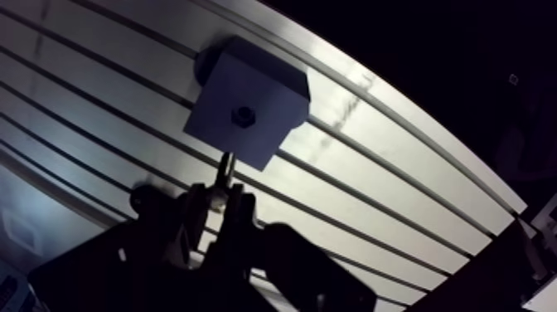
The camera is 11 inches above the tabletop.
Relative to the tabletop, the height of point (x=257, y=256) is 8 inches.
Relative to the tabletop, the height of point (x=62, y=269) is 9 inches.
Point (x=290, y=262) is 8 inches above the tabletop.
